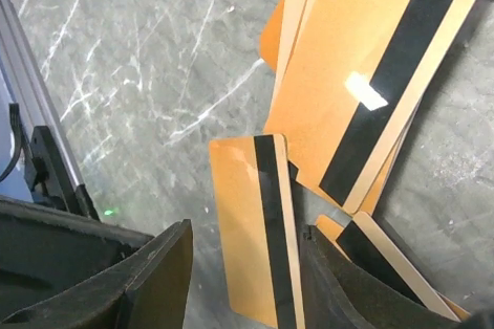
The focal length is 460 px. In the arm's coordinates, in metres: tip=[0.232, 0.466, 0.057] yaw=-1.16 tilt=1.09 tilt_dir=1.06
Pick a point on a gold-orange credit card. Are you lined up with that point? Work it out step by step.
Gold-orange credit card: at (248, 159)
Where the gripper would land, going straight down: (328, 218)
Offset right in the image: about -0.038 m
Offset up in the image: about 0.022 m
Image right, in the arm's axes = (cos(yaw), sin(yaw)) = (cos(-1.16), sin(-1.16)) = (0.399, -0.917)
Image up, in the arm's axes = (-sin(yaw), cos(yaw)) = (0.917, 0.399)
Move = offset right * image right + offset up * image up = -0.038 * (0.399, -0.917) + 0.022 * (0.917, 0.399) = (0.005, 0.044) m
New position = tip + move = (0.232, 0.466) + (0.005, 0.044) = (0.237, 0.510) m
Distance to move = sqrt(0.005^2 + 0.044^2) = 0.044 m
Lined up (within 0.02 m)? 0.044 >= 0.02, so no
